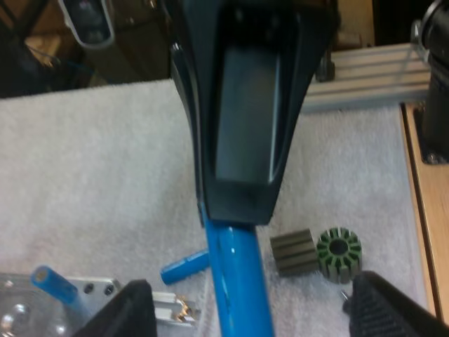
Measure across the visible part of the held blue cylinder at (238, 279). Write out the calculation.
Physical size ≈ 1.7 cm
Edges: (214, 283), (263, 275)
Size in the image = √((263 - 214)² + (283 - 275)²) = 50 px
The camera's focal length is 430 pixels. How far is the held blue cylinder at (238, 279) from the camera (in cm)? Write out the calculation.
Distance = focal length · physical size / size in the image = 430 · 1.7 / 50 = 14.6 cm
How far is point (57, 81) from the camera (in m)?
1.520
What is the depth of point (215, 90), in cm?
13.7
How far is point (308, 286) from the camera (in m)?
0.416
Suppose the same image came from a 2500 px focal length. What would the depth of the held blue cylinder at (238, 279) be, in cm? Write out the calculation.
Distance = focal length · physical size / size in the image = 2500 · 1.7 / 50 = 85.0 cm
